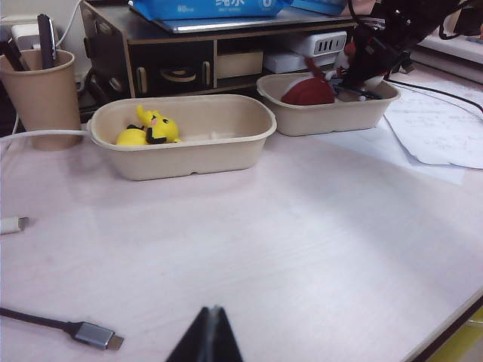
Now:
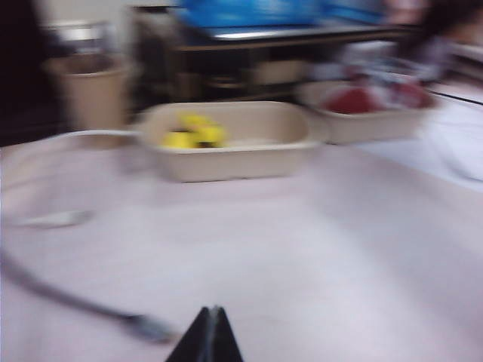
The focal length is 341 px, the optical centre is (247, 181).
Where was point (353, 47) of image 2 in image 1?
[312, 38]
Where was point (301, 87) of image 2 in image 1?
[260, 80]
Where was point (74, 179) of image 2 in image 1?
[20, 183]
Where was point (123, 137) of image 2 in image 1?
[71, 137]
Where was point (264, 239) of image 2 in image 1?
[222, 235]
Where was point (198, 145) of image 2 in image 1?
[152, 141]
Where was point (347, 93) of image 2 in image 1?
[305, 85]
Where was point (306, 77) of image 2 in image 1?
[266, 69]
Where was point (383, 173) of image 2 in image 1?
[343, 162]
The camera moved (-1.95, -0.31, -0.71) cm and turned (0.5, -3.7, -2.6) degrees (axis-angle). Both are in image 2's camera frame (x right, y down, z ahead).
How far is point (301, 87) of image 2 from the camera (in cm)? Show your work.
Same point in image 1: (260, 80)
Lens distortion: small
Without the rotation = (260, 80) rotated by (-0.5, 3.7, 2.6) degrees = (287, 84)
Shift in x = 287 - 301 = -14 px
Pixels from centre = 287 - 247 = 40 px
Depth = (focal length × move right - pixels from centre × move ahead) / shift = (341 × (-1.95) - 40 × (-0.71)) / (-14) = (-664.95 - (-28.4)) / (-14) = -636.55 / (-14) = 45.5 cm
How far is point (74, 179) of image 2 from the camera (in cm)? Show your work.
Same point in image 1: (20, 183)
Lens distortion: small
Without the rotation = (20, 183) rotated by (-0.5, 3.7, 2.6) degrees = (51, 176)
Shift in x = 51 - 74 = -23 px
Pixels from centre = 51 - 247 = -196 px
Depth = (focal length × move right - pixels from centre × move ahead) / shift = (341 × (-1.95) - (-196) × (-0.71)) / (-23) = (-664.95 - 139.16) / (-23) = -804.11 / (-23) = 35.0 cm
